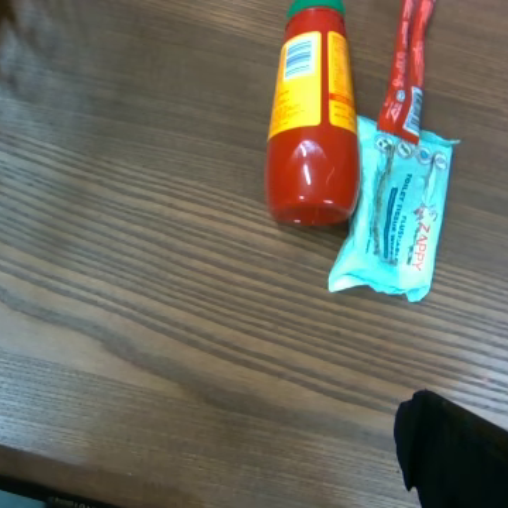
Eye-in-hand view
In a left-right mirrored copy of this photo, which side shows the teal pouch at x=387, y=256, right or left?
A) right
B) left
B) left
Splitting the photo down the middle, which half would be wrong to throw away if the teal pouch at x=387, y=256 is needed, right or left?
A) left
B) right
B) right
